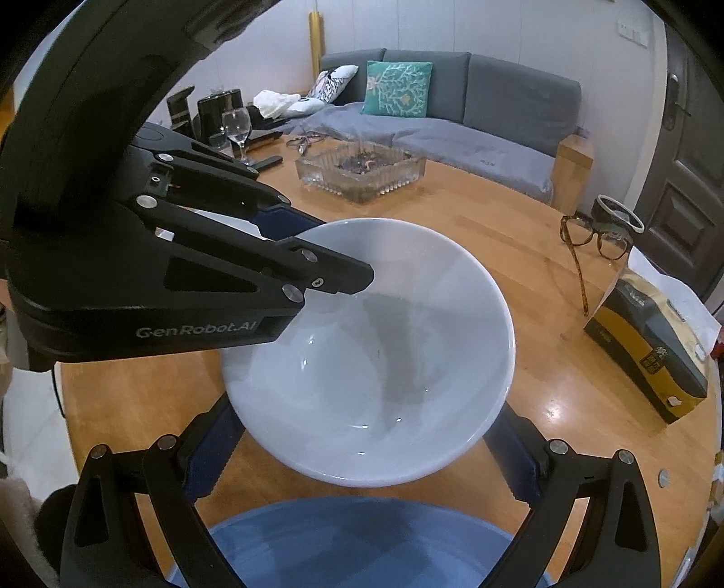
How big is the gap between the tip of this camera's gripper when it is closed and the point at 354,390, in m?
0.007

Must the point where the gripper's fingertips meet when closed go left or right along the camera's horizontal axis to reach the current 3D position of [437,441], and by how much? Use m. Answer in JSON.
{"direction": "right", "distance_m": 0.026}

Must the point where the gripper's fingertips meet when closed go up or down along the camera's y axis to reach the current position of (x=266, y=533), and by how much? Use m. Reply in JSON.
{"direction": "down", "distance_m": 0.068}

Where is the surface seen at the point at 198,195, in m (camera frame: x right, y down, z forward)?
(-0.072, -0.049, 0.101)

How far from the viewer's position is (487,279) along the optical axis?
11.3 centimetres

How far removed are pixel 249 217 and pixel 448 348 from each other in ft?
0.384

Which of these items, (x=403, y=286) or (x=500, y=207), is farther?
(x=500, y=207)

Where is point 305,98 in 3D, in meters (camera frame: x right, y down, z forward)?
(-0.362, -1.367, 1.419)

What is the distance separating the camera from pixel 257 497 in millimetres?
135

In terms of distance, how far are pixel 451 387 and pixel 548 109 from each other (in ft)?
4.880

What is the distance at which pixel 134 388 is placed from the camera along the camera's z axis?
0.180m

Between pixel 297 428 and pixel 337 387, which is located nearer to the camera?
pixel 297 428

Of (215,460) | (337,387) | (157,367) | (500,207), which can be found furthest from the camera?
(500,207)

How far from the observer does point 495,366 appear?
0.097m

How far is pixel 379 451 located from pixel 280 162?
567 mm

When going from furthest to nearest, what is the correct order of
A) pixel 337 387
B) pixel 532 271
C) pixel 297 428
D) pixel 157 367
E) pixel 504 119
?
pixel 504 119
pixel 532 271
pixel 157 367
pixel 337 387
pixel 297 428

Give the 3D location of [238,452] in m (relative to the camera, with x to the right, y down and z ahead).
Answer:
(-0.082, 0.096, 0.155)

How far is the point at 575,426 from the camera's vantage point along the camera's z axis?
15.1 cm

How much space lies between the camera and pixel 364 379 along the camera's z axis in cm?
13.7

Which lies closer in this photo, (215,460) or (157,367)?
(215,460)

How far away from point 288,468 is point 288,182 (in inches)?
16.74

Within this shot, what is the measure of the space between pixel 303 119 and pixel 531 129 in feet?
4.054

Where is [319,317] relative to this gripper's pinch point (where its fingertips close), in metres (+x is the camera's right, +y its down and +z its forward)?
(-0.023, -0.031, 0.016)

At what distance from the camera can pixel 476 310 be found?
0.118 meters

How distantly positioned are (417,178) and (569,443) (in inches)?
15.80

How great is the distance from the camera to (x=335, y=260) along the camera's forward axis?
11.7 cm

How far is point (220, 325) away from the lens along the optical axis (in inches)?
2.42
